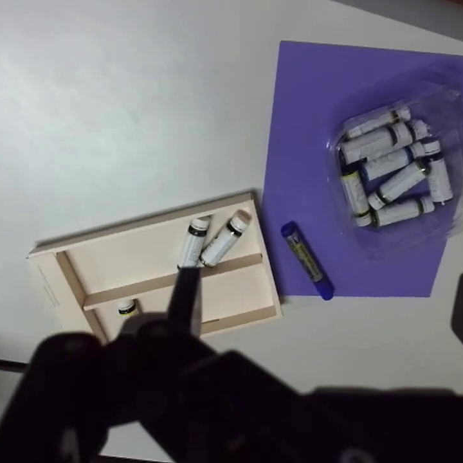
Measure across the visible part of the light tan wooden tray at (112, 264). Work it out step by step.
Real size ≈ 29.0 cm
Edges: (47, 307), (266, 253)
Size in pixels = √((266 − 47)² + (307 − 253)²) = 226 px
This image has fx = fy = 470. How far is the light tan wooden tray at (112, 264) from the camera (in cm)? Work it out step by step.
Distance from the camera = focal length × real size / size in pixels = 470 × 29.0 / 226 = 60.3 cm
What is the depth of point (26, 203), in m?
0.565
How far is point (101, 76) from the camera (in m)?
0.508
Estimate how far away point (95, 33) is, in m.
0.489
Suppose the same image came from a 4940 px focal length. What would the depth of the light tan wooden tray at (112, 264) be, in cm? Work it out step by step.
Distance from the camera = focal length × real size / size in pixels = 4940 × 29.0 / 226 = 633.9 cm
